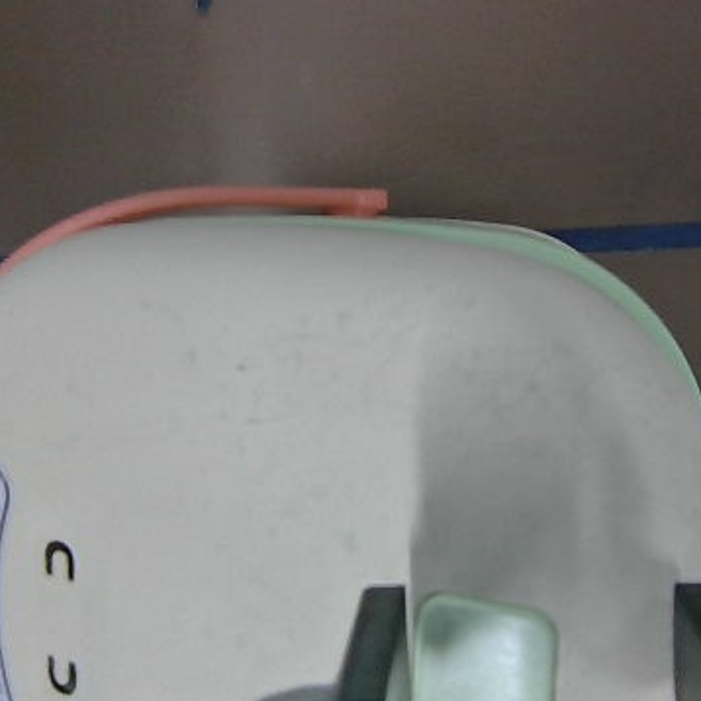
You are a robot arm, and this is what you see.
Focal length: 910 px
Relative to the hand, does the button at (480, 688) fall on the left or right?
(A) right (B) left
B

